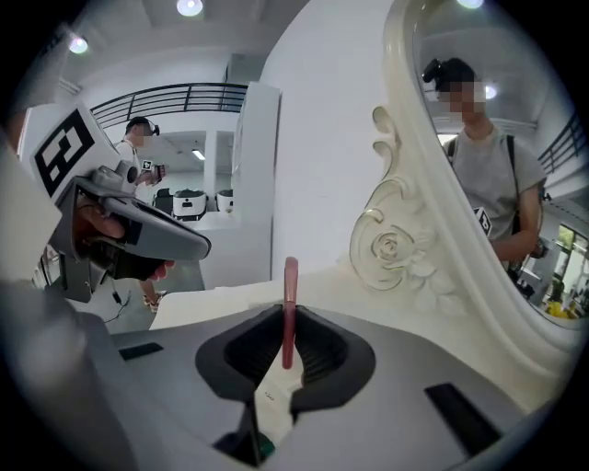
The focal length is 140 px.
Operator: what depth is the point at 234,233 at
Robot: 101.2 centimeters
Operator: What distance separates the point at 220,261 from the point at 295,228?
Robot: 72.0 centimeters
Operator: Please determine whether the point at 271,246 is closer to the camera than the point at 210,197.
Robot: yep
Operator: Would you say the point at 291,229 sits under 200 centimeters away from the camera?
Robot: yep
Operator: Please report the distance between the lens and the point at 220,261.
Robot: 103.2 centimeters
Operator: How far apart are the point at 271,246 and the point at 331,282 in real space, point to point?
Robot: 92.5 centimeters
Operator: At what distance from the camera does the point at 331,282 appear?
Robot: 25.3 centimeters
